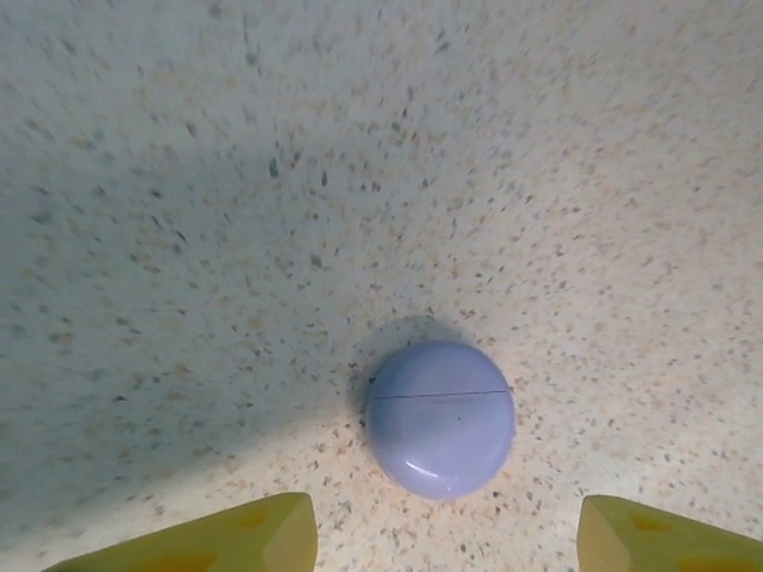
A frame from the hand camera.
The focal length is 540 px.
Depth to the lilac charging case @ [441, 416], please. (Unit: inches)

6.2 inches

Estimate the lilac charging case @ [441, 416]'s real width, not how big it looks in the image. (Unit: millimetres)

47 millimetres

